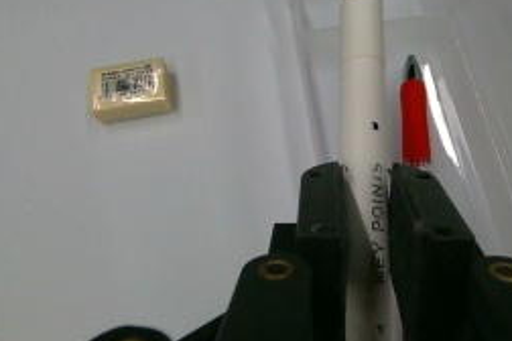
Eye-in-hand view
Can the hand, opened 71 millimetres, get around the eraser @ (131, 94)? True or false?
True.
What's the distance to the eraser @ (131, 94) from the camera position? Measure in millimetres. Roughly is fine. Spell it out.
One hundred ninety millimetres.
